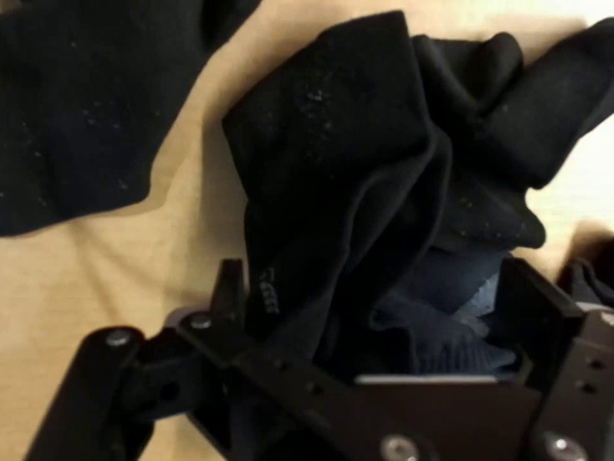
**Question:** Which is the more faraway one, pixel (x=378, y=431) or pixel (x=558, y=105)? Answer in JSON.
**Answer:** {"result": "pixel (x=558, y=105)"}

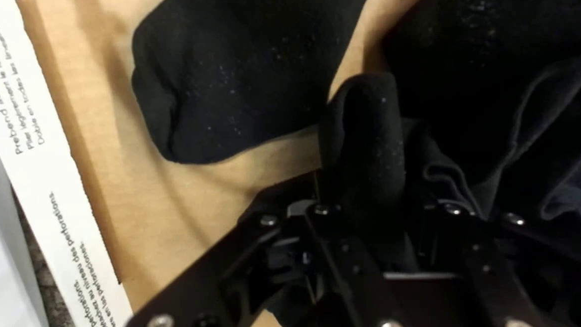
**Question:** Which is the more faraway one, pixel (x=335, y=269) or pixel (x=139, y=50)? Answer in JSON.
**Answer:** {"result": "pixel (x=139, y=50)"}

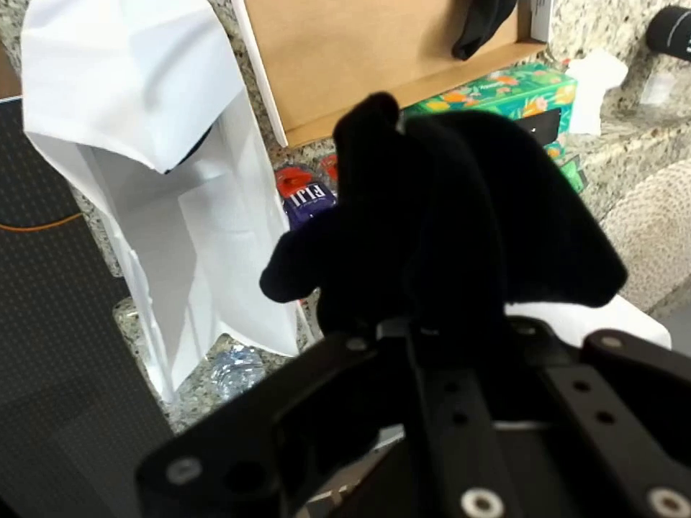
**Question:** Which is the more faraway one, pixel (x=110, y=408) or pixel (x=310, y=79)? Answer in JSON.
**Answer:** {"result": "pixel (x=110, y=408)"}

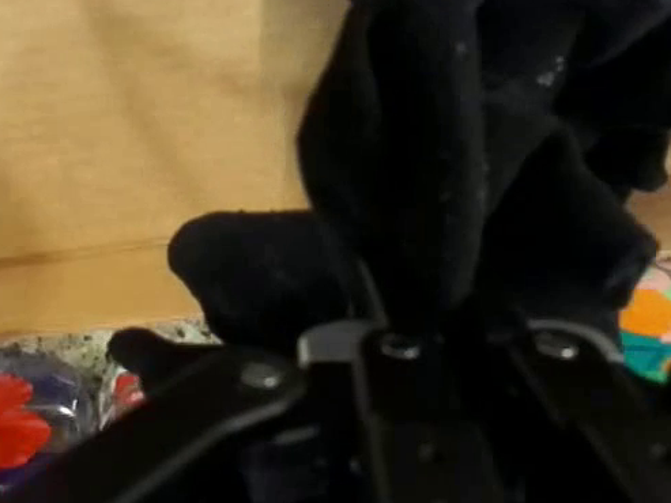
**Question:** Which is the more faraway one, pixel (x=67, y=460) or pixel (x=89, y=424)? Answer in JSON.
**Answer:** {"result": "pixel (x=89, y=424)"}

